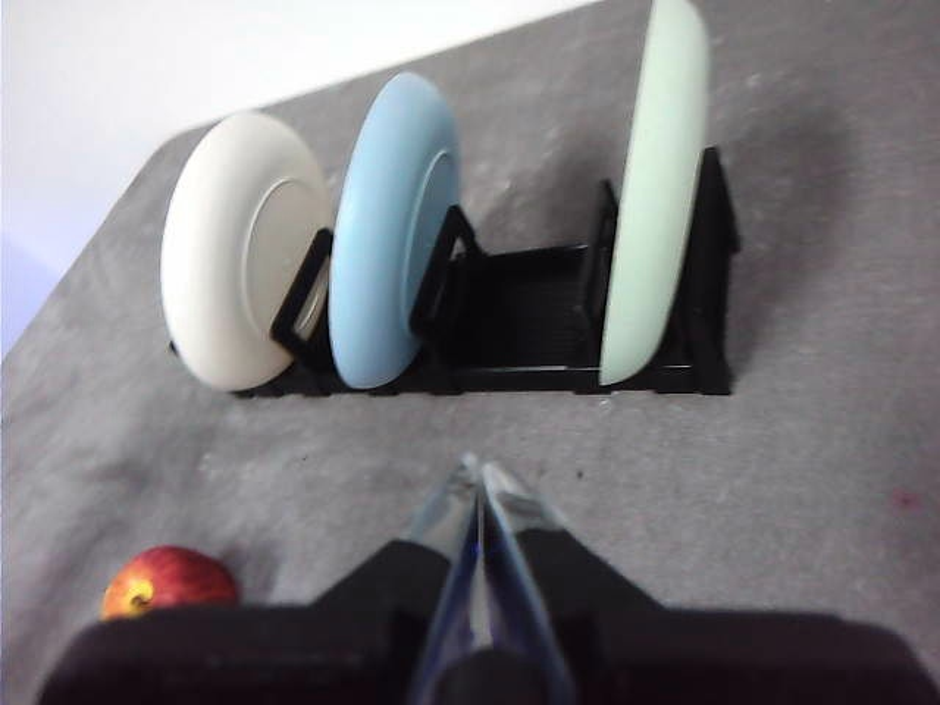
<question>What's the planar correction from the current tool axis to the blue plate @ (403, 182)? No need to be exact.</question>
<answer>Left by 4 centimeters, up by 3 centimeters</answer>
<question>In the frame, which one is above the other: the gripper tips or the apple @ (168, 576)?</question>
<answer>The gripper tips</answer>
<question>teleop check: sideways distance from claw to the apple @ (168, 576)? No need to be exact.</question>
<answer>Left by 19 centimeters</answer>
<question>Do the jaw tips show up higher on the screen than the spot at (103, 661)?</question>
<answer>Yes</answer>
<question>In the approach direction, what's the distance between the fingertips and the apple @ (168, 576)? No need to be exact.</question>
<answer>Approximately 21 centimeters</answer>
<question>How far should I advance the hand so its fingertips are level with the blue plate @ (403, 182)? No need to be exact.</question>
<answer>Approximately 24 centimeters</answer>
